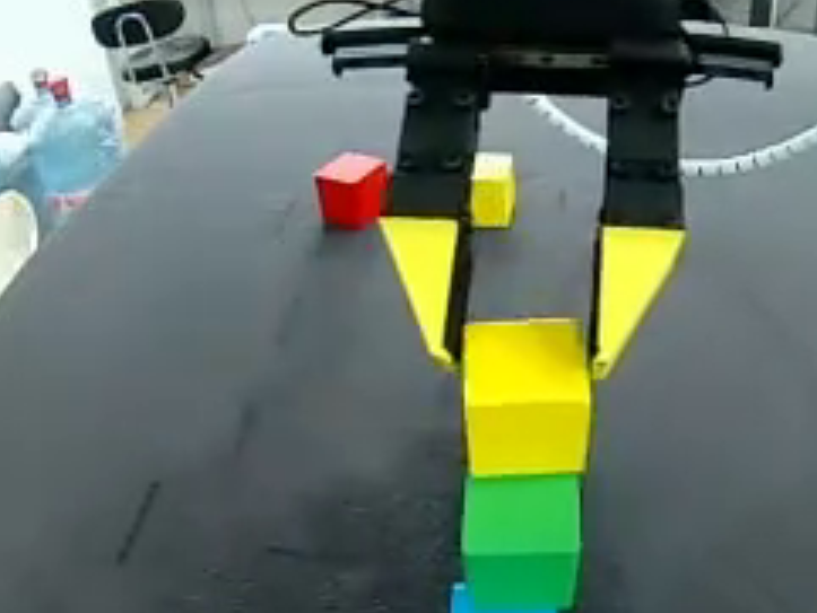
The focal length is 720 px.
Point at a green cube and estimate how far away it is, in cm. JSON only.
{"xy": [516, 530], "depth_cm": 18.4}
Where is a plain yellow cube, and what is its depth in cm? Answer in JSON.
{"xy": [493, 167], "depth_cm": 37.5}
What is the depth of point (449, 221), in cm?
18.2
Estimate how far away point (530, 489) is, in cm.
19.2
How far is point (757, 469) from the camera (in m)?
0.27
